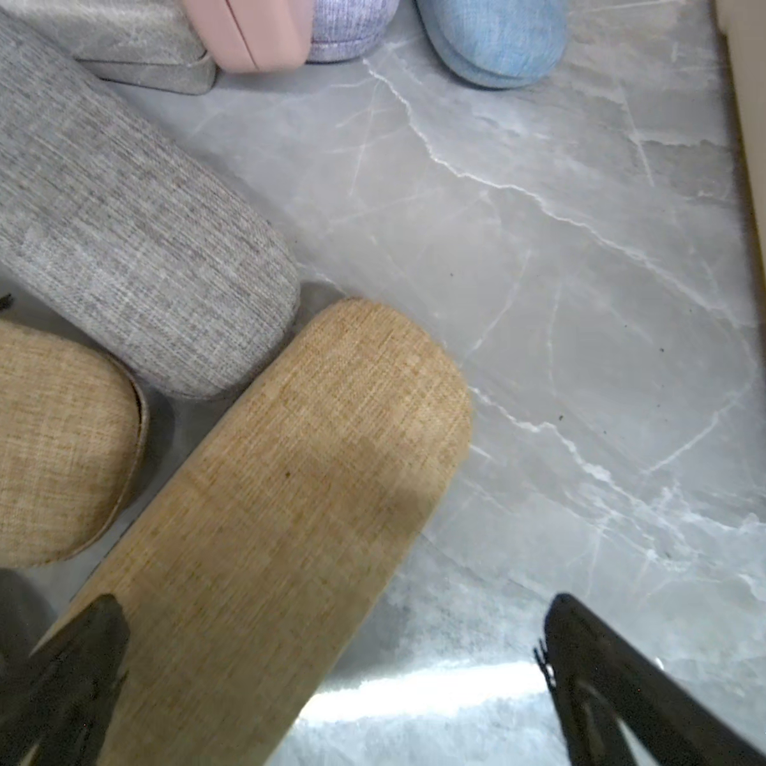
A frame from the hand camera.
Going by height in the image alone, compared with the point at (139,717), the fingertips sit higher.
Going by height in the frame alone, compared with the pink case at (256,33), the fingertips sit lower.
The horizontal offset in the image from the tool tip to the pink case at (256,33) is 21 mm to the left.
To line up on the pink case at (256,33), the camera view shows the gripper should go up.
